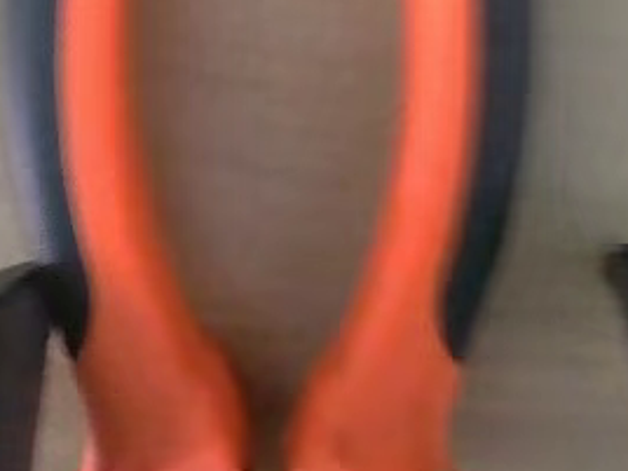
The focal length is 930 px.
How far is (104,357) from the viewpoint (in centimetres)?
9.4

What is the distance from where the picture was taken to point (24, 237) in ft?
0.347

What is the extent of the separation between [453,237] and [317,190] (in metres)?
0.017

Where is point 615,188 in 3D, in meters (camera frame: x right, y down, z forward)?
(0.033, -0.005, 0.104)

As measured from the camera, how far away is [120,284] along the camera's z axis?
0.093 m

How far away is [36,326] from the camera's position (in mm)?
90

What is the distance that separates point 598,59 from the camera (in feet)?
0.332

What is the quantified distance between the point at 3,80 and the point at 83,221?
0.022m

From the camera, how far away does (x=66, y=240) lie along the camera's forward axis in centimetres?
9.2

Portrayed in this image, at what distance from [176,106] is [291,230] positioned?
0.019 metres

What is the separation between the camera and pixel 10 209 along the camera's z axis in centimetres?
10.5

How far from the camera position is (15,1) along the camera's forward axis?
0.090 meters

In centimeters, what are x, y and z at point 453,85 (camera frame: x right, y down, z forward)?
(1.3, -1.4, 9.0)

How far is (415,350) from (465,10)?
3.4 centimetres

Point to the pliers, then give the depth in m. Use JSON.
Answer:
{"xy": [429, 90], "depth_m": 0.091}
